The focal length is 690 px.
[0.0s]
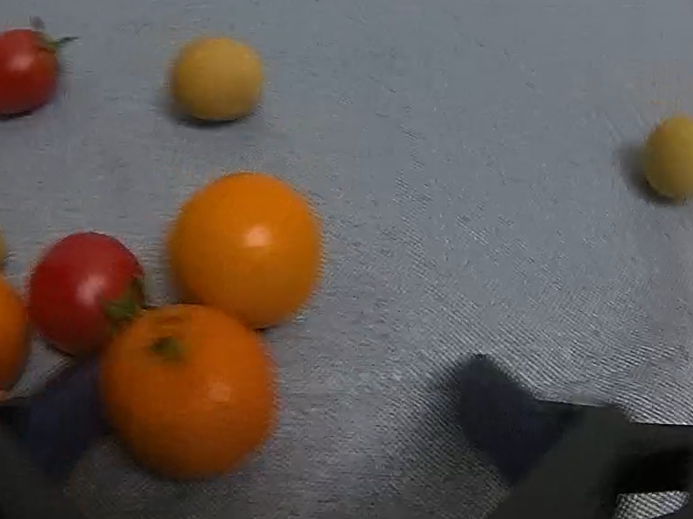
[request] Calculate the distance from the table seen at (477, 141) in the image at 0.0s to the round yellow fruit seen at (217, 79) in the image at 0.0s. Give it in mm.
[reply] 83 millimetres
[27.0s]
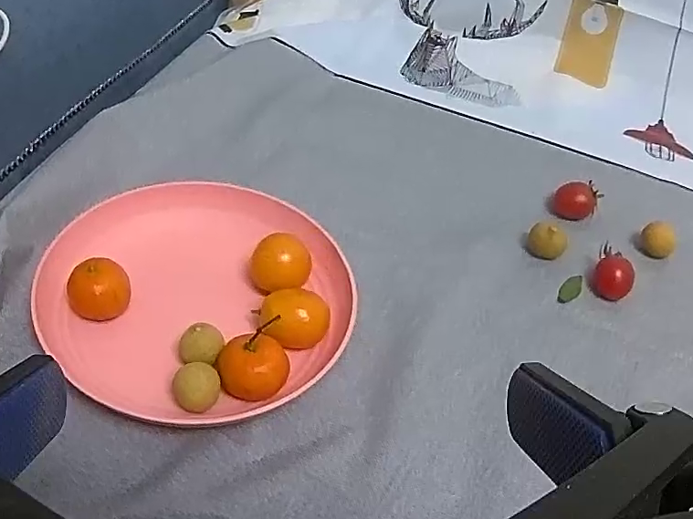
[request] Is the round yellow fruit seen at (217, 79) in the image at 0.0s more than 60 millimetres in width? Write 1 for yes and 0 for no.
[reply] 0
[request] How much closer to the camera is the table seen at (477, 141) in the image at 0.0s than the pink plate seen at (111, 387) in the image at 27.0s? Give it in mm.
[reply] 164 millimetres
